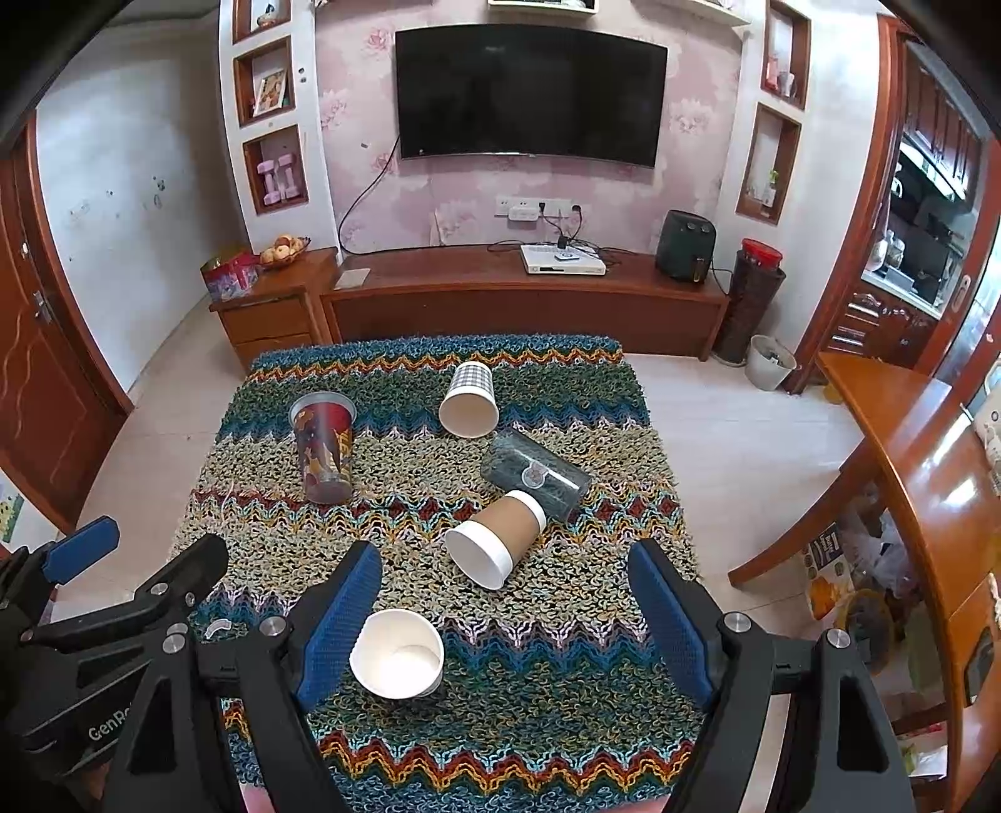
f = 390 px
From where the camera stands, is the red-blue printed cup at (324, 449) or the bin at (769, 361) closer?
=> red-blue printed cup
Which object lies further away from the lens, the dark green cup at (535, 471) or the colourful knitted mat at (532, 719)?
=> dark green cup
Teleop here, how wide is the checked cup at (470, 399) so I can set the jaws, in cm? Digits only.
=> 7.1
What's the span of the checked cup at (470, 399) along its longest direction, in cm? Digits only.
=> 10.4
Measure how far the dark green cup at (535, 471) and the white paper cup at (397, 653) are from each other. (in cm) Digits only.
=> 23.9
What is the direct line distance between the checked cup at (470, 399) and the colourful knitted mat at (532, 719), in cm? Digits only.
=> 36.9
